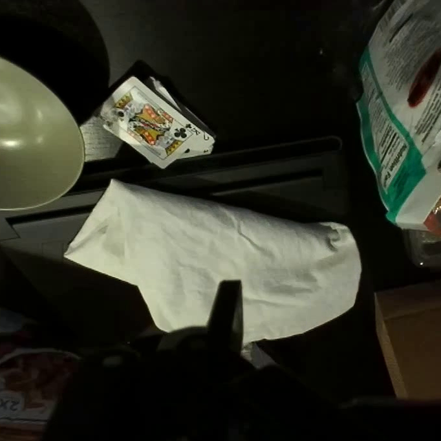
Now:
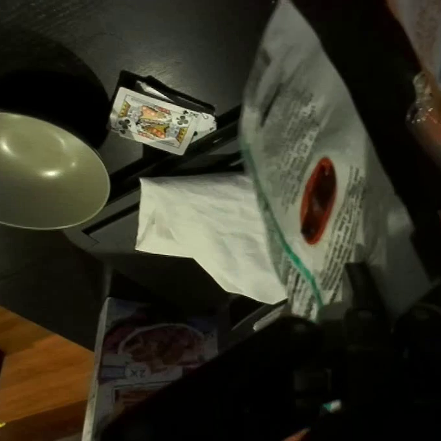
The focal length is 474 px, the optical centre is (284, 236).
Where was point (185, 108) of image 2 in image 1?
[190, 122]
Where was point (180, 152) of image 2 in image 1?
[162, 165]
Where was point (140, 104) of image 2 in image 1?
[144, 101]
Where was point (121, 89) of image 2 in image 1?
[131, 78]
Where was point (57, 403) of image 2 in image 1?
out of view
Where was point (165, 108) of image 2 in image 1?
[169, 115]
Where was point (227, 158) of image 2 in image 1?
[213, 186]
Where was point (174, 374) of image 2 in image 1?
[48, 412]
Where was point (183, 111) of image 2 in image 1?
[186, 124]
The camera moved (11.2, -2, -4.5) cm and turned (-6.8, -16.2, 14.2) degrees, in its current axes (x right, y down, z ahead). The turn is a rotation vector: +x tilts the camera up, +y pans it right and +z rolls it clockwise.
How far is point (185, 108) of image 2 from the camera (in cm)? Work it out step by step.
Match in image 1: (190, 122)
Lens distortion: small
Corrected for the turn = (190, 122) rotated by (6.8, 16.2, -14.2) degrees = (291, 75)
Shift in x = 291 − 185 = 106 px
Pixels from centre = 291 − 284 = 7 px
Depth = (focal length × move right − pixels from centre × move ahead) / shift = (474 × 11.2 − 7 × (-4.5)) / 106 = (5308.8 − (-31.5)) / 106 = 5340.3 / 106 = 50.4 cm
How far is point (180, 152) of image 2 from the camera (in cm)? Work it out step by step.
Match in image 1: (162, 165)
Lens distortion: small
Corrected for the turn = (162, 165) rotated by (6.8, 16.2, -14.2) degrees = (276, 126)
Shift in x = 276 − 180 = 96 px
Pixels from centre = 276 − 284 = -8 px
Depth = (focal length × move right − pixels from centre × move ahead) / shift = (474 × 11.2 − (-8) × (-4.5)) / 96 = (5308.8 − 36) / 96 = 5272.8 / 96 = 54.9 cm
